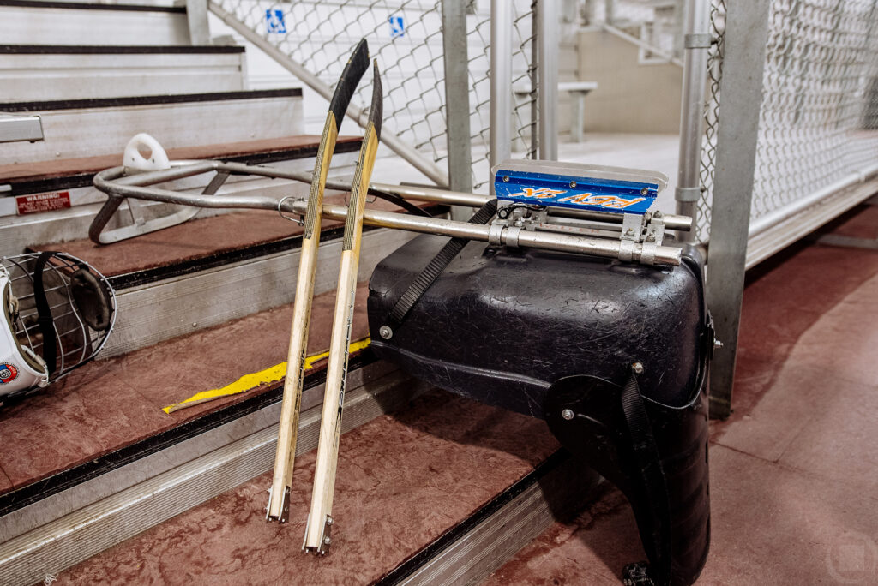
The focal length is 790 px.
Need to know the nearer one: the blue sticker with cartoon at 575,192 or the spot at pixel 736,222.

the blue sticker with cartoon at 575,192

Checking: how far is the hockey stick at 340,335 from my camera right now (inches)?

44.3 inches

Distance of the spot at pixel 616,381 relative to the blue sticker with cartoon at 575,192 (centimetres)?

30.2 centimetres

